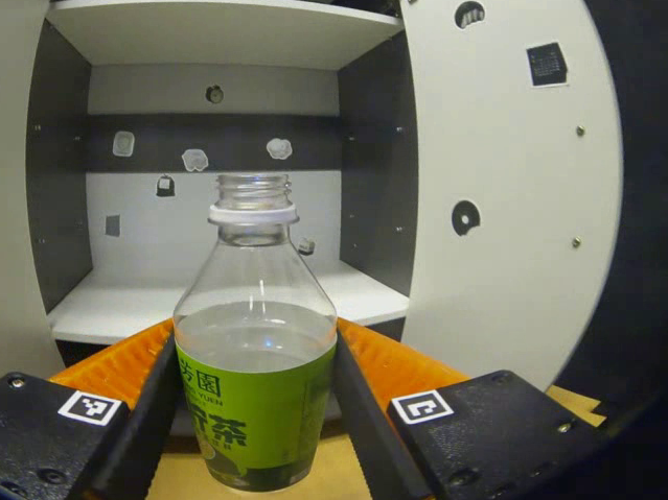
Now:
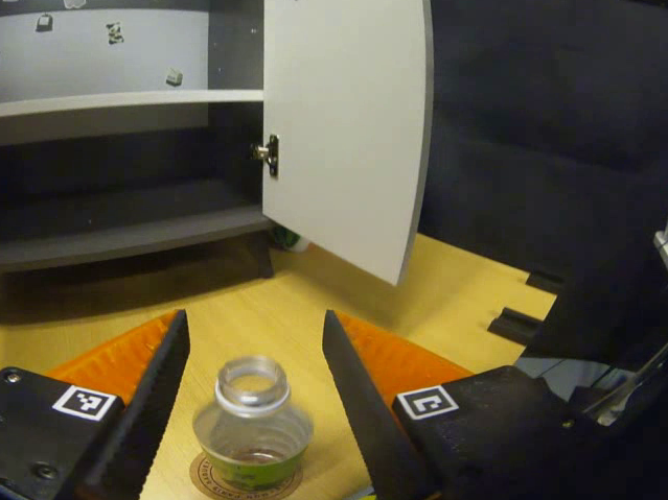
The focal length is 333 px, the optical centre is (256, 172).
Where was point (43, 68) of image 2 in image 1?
[169, 236]
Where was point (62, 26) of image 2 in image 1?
[185, 191]
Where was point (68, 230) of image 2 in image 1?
hidden
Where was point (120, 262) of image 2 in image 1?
hidden
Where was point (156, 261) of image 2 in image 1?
hidden
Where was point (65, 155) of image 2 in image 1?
hidden
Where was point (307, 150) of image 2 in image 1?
hidden
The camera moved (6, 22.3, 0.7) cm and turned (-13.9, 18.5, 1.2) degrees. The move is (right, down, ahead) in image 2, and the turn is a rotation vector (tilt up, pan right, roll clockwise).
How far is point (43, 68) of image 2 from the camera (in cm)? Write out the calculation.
In image 1: (169, 236)
Lens distortion: too large to triangulate
Depth by eye ≈ 50.2 cm
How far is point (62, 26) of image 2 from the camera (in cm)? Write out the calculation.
In image 1: (185, 191)
Lens distortion: too large to triangulate
Depth by eye ≈ 49.4 cm
